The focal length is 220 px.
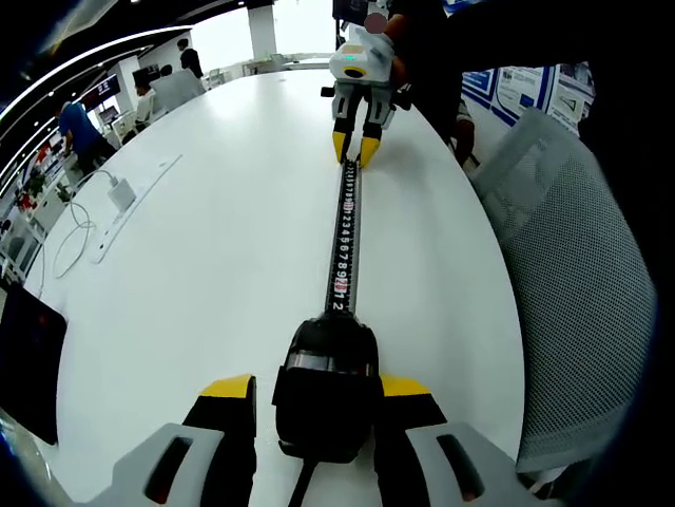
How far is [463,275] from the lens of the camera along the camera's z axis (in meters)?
0.208

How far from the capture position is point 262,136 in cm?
39.1

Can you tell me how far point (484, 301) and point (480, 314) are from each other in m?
0.018

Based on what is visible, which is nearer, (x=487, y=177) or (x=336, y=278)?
(x=336, y=278)

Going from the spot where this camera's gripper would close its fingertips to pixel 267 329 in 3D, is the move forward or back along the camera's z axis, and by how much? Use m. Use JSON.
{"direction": "forward", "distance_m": 0.065}

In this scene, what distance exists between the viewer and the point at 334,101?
0.257 meters

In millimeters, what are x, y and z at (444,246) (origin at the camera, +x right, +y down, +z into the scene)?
(136, -23, 228)

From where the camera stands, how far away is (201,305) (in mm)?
191

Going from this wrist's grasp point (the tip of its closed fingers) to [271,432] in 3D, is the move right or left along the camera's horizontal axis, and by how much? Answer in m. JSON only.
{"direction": "left", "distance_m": 0.044}

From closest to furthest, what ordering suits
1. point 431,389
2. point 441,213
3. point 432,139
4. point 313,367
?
point 313,367, point 431,389, point 441,213, point 432,139

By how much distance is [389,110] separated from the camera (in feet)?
0.777

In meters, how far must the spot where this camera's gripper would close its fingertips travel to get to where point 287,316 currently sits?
0.081

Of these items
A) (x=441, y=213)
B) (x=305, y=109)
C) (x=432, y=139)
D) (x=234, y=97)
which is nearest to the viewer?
(x=441, y=213)

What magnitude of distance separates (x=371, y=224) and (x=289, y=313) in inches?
5.23

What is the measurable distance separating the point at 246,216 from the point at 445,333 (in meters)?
0.251

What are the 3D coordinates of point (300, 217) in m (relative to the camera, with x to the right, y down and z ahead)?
(-0.028, -0.057, 0.252)

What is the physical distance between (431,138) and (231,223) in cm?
44.8

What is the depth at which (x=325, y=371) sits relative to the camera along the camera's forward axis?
0.080 meters

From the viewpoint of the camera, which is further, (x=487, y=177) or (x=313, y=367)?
(x=487, y=177)

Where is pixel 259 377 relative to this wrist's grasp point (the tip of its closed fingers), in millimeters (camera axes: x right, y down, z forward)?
(-55, 29, 42)

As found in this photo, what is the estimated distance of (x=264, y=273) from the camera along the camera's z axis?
0.211 meters

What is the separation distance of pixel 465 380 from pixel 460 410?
27mm

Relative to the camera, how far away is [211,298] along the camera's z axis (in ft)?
0.642

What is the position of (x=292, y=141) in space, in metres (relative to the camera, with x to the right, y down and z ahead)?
(-0.060, -0.235, 0.369)

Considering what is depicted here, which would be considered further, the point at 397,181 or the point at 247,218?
the point at 397,181

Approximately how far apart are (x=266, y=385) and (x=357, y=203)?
210 millimetres

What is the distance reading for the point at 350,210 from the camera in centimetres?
24.3
